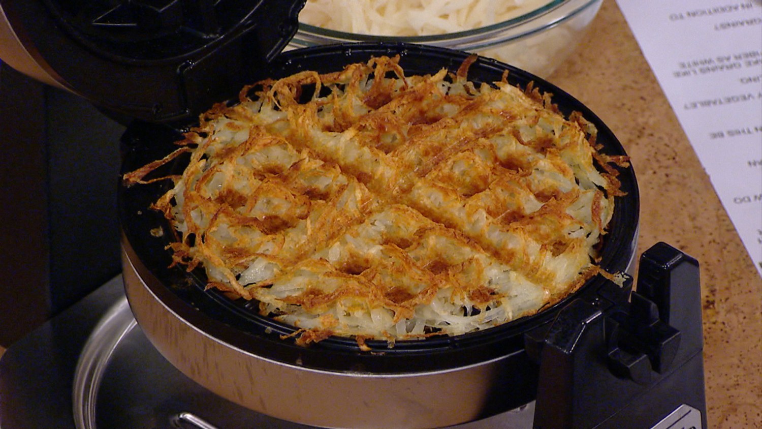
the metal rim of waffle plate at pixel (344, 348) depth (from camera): 43.9 centimetres
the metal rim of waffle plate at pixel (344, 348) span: 19.5 centimetres
